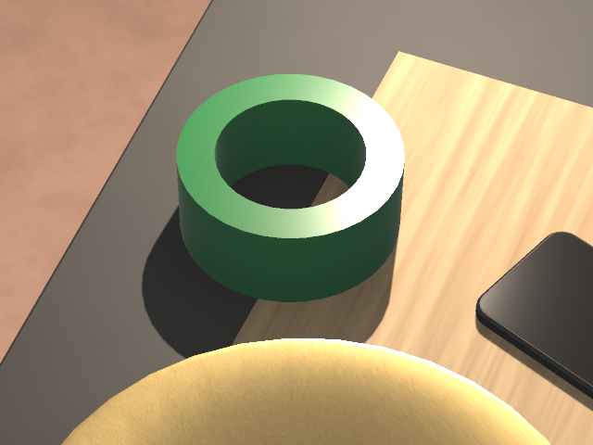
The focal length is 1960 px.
[INFO] viewer distance to the surface at (188, 80): 108.2cm
[INFO] estimated depth of the surface at (238, 257): 95.9cm
[INFO] the surface at (263, 240) depth value: 94.3cm
[INFO] nearer item, the surface at (368, 123) vs the surface at (57, 235): The surface at (368, 123)
[INFO] depth diff the surface at (69, 27) - the surface at (257, 113): 112.4cm
[INFO] true distance the surface at (263, 240) to the surface at (188, 80): 17.0cm
